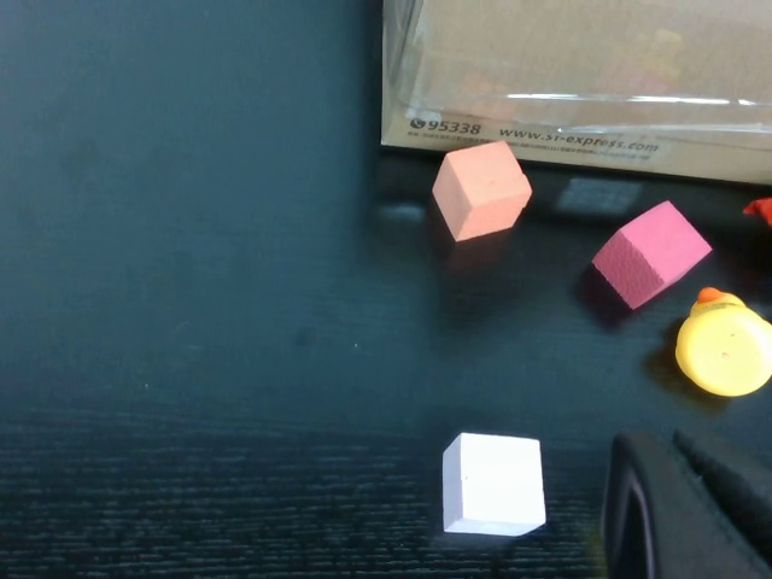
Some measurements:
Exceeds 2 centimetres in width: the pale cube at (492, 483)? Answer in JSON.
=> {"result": true}
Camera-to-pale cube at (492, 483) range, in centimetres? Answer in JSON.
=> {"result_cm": 30.5}
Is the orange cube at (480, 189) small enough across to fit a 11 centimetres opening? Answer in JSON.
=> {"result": true}
